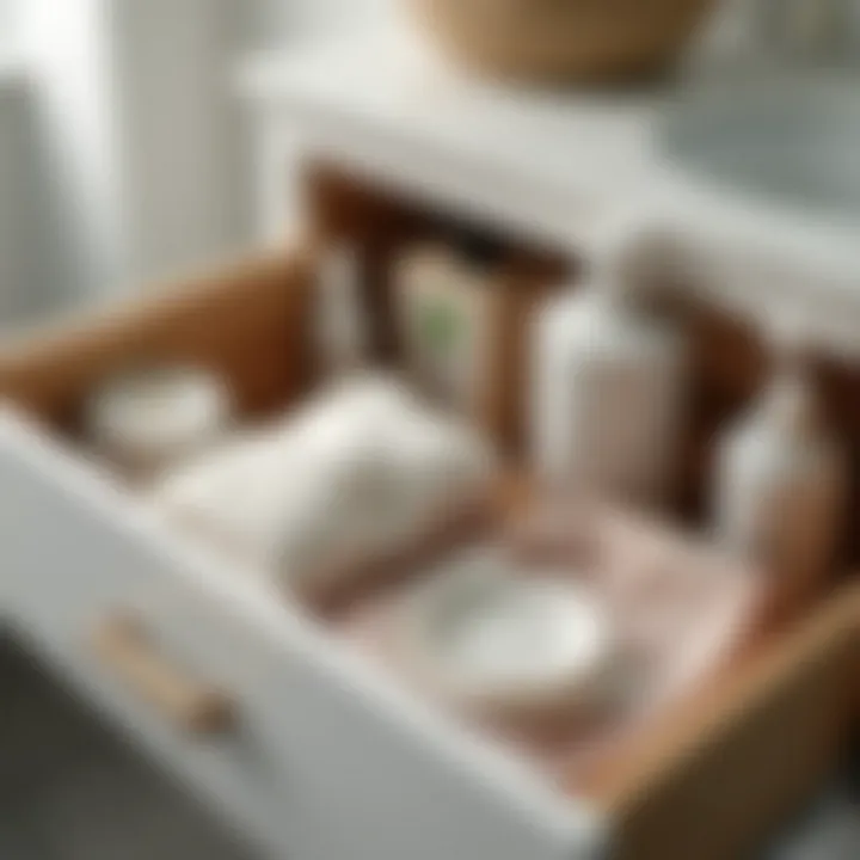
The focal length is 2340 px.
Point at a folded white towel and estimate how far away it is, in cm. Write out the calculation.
Location: (329, 479)
Edges: (169, 517), (484, 443)
Size in the image = sqrt((484 - 169)**2 + (517 - 443)**2) = 324 px
Physical size ~ 17.5 cm
Distance = focal length * physical size / size in the image = 2340 * 17.5 / 324 = 126.4 cm
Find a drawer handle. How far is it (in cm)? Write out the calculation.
Location: (160, 677)
Edges: (96, 626), (228, 730)
Size in the image = sqrt((228 - 96)**2 + (730 - 626)**2) = 168 px
Physical size ~ 8.5 cm
Distance = focal length * physical size / size in the image = 2340 * 8.5 / 168 = 118.4 cm
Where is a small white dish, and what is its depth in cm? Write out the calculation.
Location: (513, 639)
Edges: (410, 613), (615, 665)
Size in the image = sqrt((615 - 410)**2 + (665 - 613)**2) = 211 px
Physical size ~ 10.9 cm
Distance = focal length * physical size / size in the image = 2340 * 10.9 / 211 = 120.9 cm
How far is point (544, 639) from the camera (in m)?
1.203
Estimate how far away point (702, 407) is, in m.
1.340
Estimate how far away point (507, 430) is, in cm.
141.1
